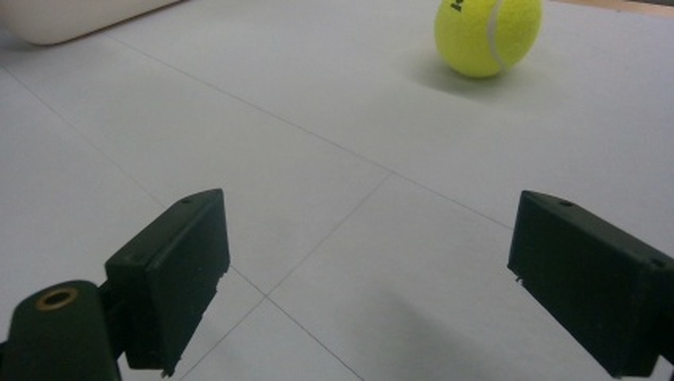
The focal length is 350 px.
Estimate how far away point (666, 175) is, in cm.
17.5
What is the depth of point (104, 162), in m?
0.207
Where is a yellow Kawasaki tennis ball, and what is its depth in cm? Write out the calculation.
Pixel: (485, 27)
Edge pixels: (436, 38), (534, 38)
Apparent size = 534 − 436 = 98 px
Physical size ≈ 6.0 cm
Depth = focal length × physical size ÷ apparent size = 350 × 6.0 ÷ 98 = 21.4 cm
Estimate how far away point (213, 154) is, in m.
0.207
